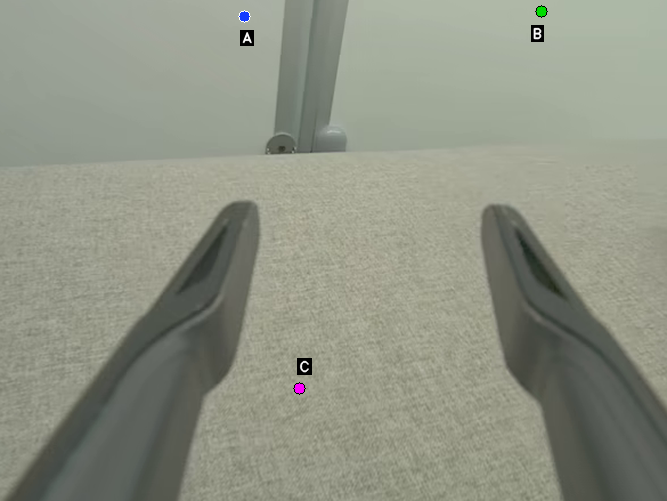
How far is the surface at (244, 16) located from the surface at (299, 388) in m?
0.475
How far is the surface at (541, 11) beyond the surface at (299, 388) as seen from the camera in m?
0.486
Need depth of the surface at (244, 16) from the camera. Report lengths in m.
0.565
